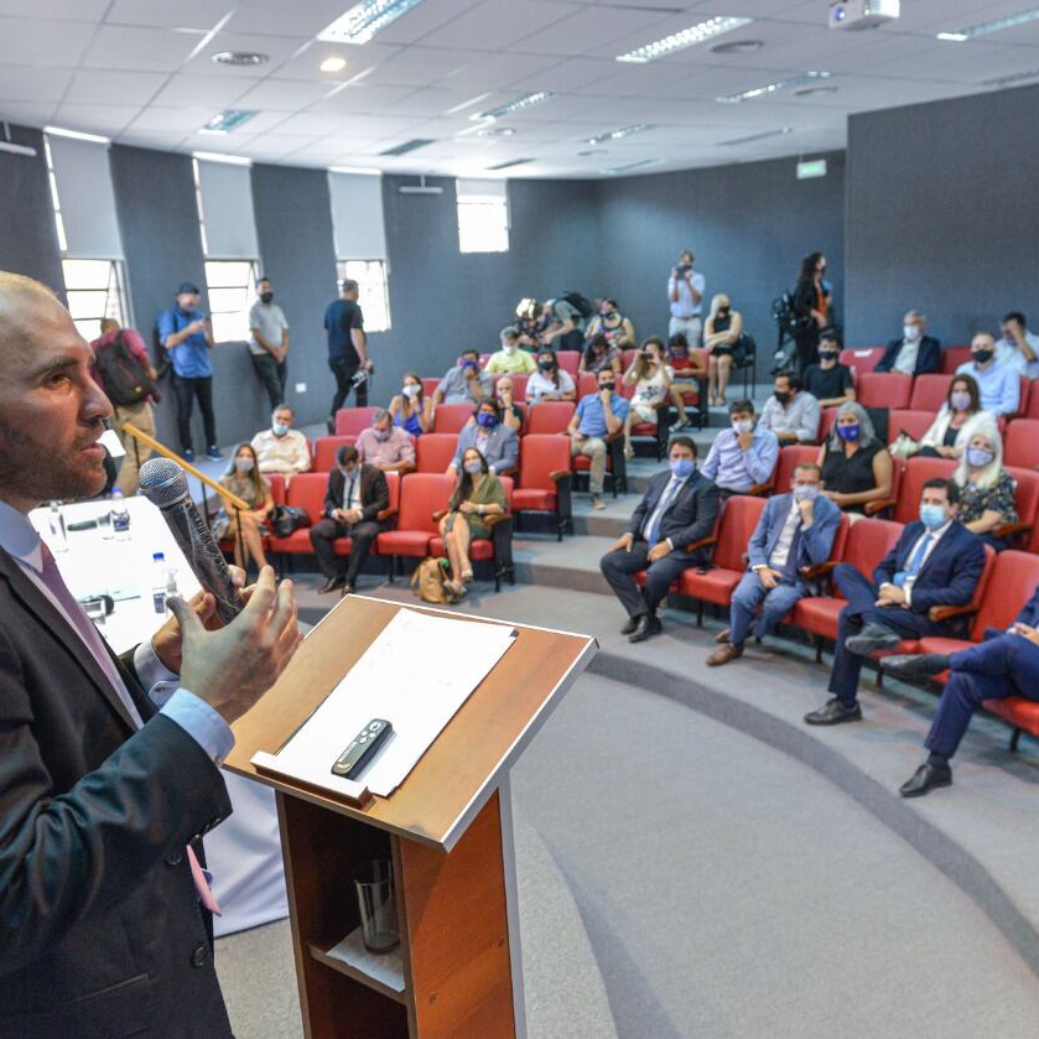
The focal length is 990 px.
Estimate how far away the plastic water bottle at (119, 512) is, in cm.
494.1
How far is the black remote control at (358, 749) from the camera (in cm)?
136.3
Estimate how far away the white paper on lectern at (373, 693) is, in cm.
146.1
